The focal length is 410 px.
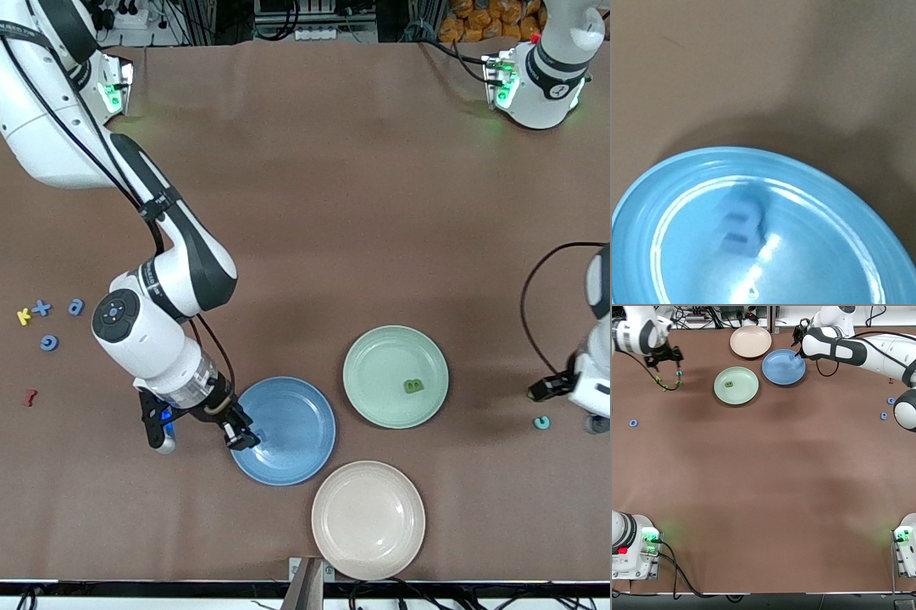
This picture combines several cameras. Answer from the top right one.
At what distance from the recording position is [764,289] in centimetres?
25.5

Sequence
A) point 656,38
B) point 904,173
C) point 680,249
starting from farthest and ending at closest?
point 680,249
point 656,38
point 904,173

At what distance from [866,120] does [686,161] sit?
96 millimetres

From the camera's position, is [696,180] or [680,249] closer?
[696,180]

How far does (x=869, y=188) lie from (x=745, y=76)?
8.9 cm

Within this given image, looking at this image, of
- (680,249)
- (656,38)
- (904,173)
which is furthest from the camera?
(680,249)

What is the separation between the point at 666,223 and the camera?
0.262 meters

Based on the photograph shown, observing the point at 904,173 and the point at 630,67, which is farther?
the point at 630,67

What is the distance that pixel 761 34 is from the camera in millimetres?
221

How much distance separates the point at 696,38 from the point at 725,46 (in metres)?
0.018

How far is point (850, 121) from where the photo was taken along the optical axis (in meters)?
0.219

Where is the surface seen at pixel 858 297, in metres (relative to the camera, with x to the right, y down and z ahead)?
(0.052, 0.081, 0.234)

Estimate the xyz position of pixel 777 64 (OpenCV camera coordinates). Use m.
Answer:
(0.006, -0.046, 0.223)

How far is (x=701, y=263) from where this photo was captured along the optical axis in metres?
0.264

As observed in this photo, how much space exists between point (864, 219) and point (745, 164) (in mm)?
67

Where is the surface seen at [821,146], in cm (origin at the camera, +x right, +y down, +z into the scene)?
(3.0, -0.3, 22.6)

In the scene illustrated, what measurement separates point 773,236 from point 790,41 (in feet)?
0.358

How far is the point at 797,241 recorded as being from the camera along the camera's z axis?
23.8 cm

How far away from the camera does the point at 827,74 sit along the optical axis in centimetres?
21.7

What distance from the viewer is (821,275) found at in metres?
0.236

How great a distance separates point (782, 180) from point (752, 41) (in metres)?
0.076

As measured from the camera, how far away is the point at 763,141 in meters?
0.235
